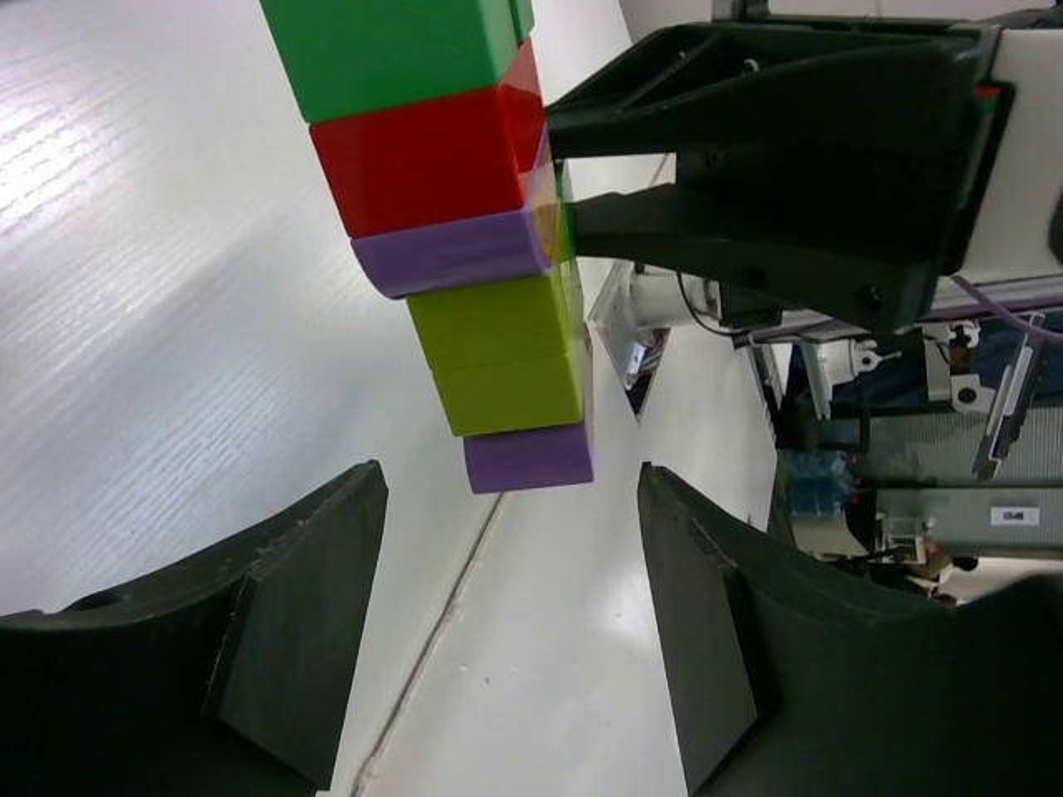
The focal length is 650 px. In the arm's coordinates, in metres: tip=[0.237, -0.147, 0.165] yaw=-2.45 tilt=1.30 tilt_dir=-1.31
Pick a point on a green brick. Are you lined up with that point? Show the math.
Green brick: pixel (359, 57)
Where the gripper would land if lowered straight down: (144, 499)
Gap right in the image ≈ -0.065 m (measured parallel to the ground, though from here the point appears right of the landing spot)
Gap up in the image ≈ 0.058 m
Image right, in the arm's axes = (cos(yaw), sin(yaw)) = (cos(-2.45), sin(-2.45)) = (-0.770, -0.638)
Image up, in the arm's axes = (-sin(yaw), cos(yaw)) = (0.638, -0.770)
Move = gap right × image right + gap up × image up = -0.065 × (-0.770, -0.638) + 0.058 × (0.638, -0.770) = (0.087, -0.003) m
Target = tip + move = (0.237, -0.147) + (0.087, -0.003) = (0.324, -0.150) m
Length of the move = √(0.087² + (-0.003)²) = 0.087 m
Lined up (within 0.02 m)? 0.087 ≥ 0.02, so no
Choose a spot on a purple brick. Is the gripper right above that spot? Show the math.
Purple brick: pixel (492, 248)
Where the gripper would land if lowered straight down: (144, 499)
Gap right in the image ≈ -0.036 m (measured parallel to the ground, though from here the point appears right of the landing spot)
Gap up in the image ≈ 0.038 m
Image right, in the arm's axes = (cos(yaw), sin(yaw)) = (cos(-2.45), sin(-2.45)) = (-0.770, -0.638)
Image up, in the arm's axes = (-sin(yaw), cos(yaw)) = (0.638, -0.770)
Move = gap right × image right + gap up × image up = -0.036 × (-0.770, -0.638) + 0.038 × (0.638, -0.770) = (0.052, -0.006) m
Target = tip + move = (0.237, -0.147) + (0.052, -0.006) = (0.289, -0.153) m
Length of the move = √(0.052² + (-0.006)²) = 0.052 m
Lined up (within 0.02 m)? 0.052 ≥ 0.02, so no
